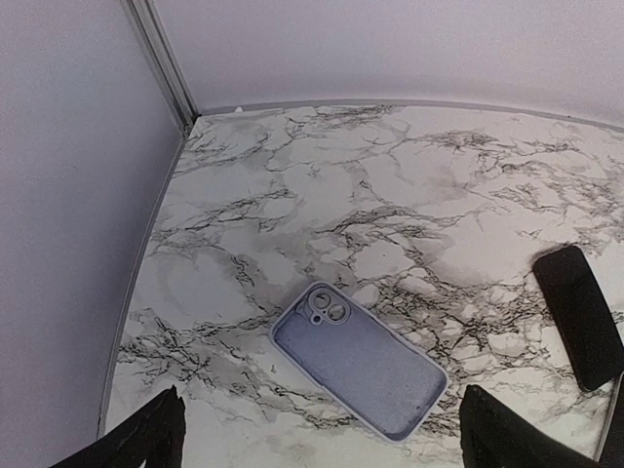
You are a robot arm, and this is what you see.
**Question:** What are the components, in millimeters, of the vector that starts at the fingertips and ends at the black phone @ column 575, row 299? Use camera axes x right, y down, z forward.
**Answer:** (257, 6, 163)

